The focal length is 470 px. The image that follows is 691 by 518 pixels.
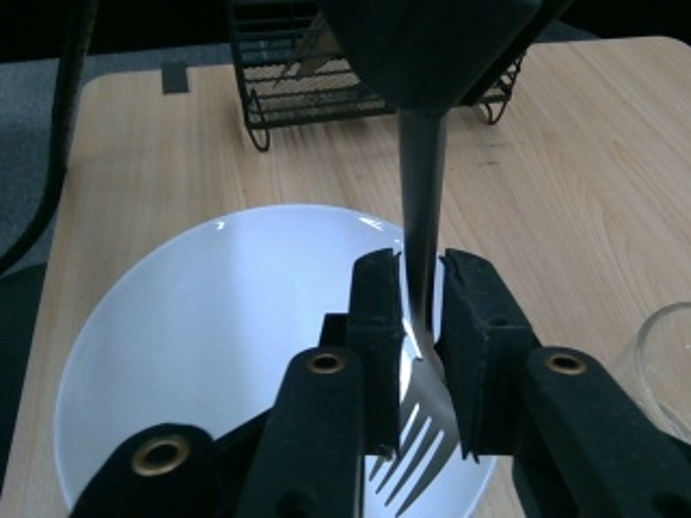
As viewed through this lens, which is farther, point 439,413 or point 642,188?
point 642,188

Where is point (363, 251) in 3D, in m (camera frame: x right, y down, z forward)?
(0.011, -0.005, 0.277)

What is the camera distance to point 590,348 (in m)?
0.253

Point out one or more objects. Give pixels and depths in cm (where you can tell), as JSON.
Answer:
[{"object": "tines", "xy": [415, 439]}, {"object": "plate", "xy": [191, 324], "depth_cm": 25.1}, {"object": "metal fork", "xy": [419, 206]}]

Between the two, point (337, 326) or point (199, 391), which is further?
point (199, 391)

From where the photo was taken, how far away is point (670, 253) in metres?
0.299

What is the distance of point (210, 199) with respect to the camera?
326 mm

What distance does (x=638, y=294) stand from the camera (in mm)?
277

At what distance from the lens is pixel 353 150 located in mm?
359

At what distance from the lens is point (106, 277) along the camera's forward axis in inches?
11.18

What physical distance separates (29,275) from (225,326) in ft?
0.698

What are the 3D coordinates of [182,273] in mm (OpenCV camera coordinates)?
(-88, 8, 262)

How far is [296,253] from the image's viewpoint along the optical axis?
0.913 ft

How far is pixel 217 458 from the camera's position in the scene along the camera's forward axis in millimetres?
61

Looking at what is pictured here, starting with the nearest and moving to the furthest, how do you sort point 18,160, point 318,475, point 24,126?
point 318,475 < point 18,160 < point 24,126

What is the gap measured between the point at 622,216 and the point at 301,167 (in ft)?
0.767

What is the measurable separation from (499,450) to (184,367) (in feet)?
0.631

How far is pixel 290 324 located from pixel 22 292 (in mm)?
229
